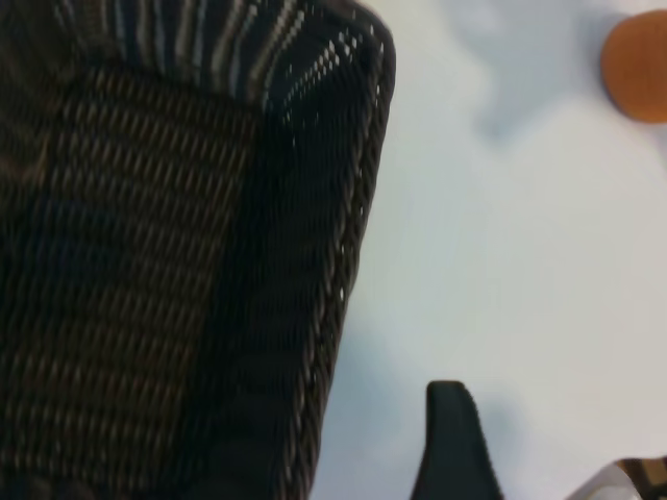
Straight-line distance, point (617, 323) to point (607, 302)? Measure in cm.
1.7 cm
What's the distance from my viewpoint to point (617, 323)? Measure in cm.
38.1 cm
I want to know how far point (386, 259) is from the camera. Measure in cm.
33.2 cm
What is the depth value of point (443, 242)? Measure in cm.
34.6 cm
Give me the range from the camera to point (497, 128). Measure in cm.
37.2 cm
Work out how far point (549, 281) is from the camera's viewpoint. Measure in cm.
36.9 cm
If you measured straight from point (386, 259) to point (443, 242) with a ruler, what would you get? Measure in cm.
4.2 cm
